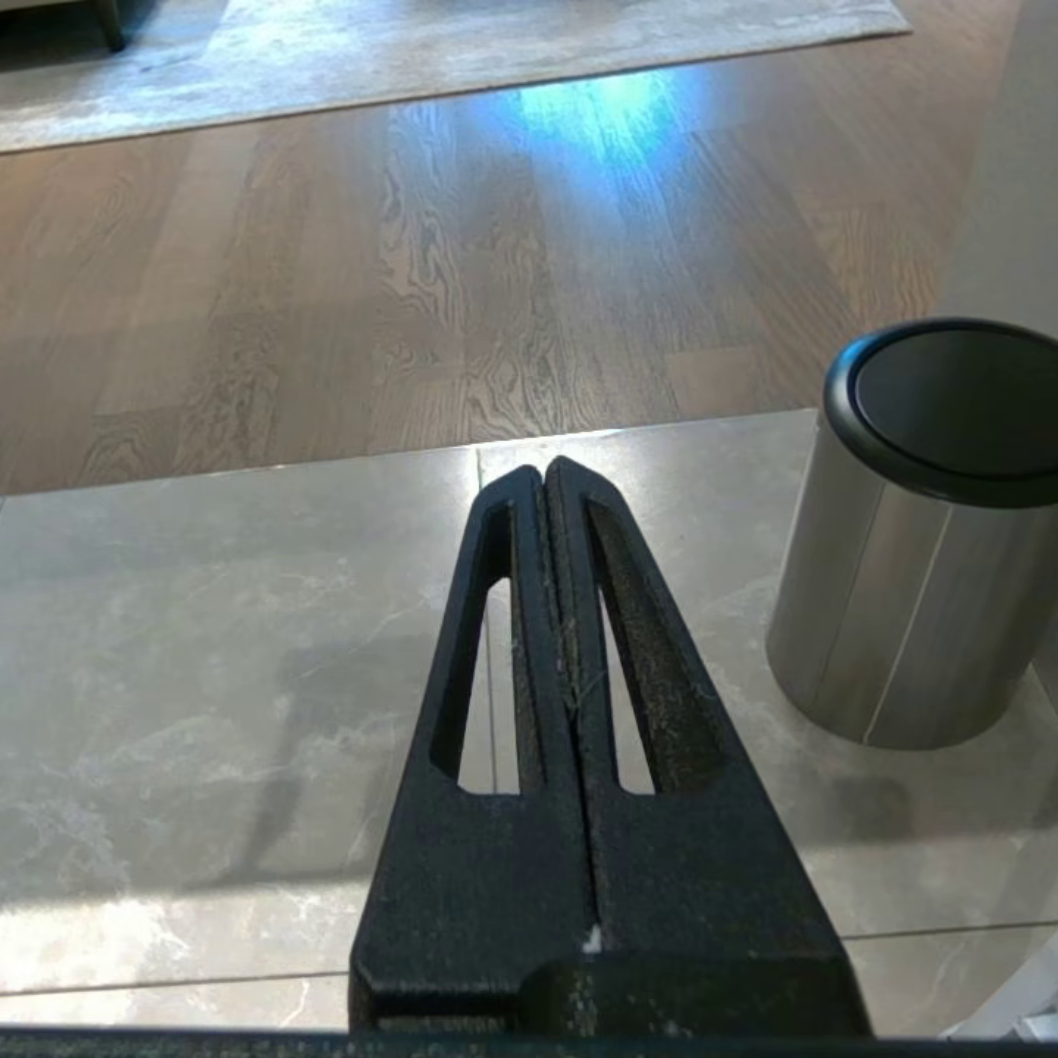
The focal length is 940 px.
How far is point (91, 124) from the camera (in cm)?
182.3
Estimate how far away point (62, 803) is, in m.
0.871
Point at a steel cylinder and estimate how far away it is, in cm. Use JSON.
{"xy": [945, 529], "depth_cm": 63.9}
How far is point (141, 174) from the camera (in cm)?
166.7
